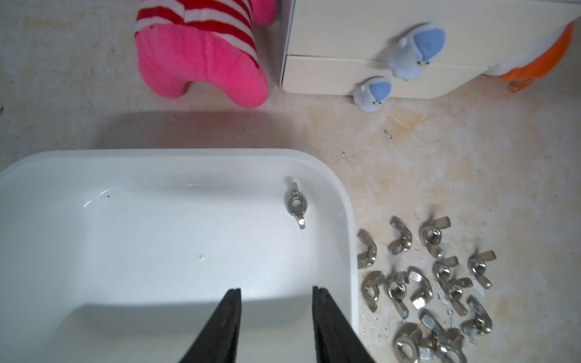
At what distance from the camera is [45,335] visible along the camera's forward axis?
0.168m

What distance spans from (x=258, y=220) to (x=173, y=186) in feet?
0.280

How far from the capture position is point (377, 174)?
0.217 m

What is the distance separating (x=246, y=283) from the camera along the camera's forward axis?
19.1 centimetres

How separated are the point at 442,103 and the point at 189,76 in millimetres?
255

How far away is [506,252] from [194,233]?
1.060 feet

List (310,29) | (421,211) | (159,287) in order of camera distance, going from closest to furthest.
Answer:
(310,29)
(159,287)
(421,211)

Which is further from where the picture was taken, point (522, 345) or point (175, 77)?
point (522, 345)

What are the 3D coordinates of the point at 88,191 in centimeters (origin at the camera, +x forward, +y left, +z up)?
(17.7, 18.3, -0.8)

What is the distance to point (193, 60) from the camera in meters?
0.134

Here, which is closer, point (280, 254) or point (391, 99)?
point (280, 254)

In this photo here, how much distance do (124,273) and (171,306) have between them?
2.00 inches

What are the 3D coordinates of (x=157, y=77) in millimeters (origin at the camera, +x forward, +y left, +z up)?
(155, 104, 76)

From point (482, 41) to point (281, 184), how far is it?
0.178m

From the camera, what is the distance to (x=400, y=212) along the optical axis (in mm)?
217

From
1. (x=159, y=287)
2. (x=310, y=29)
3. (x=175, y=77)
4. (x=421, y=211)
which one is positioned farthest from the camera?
(x=421, y=211)

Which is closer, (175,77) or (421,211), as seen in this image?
(175,77)

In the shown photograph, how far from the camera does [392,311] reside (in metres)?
0.207

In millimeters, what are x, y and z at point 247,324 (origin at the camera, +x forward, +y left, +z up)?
(187, 40, -124)

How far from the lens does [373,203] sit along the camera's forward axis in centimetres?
21.4

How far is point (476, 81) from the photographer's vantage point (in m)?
0.239

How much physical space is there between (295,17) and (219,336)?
151 mm

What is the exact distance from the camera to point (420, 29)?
0.129m
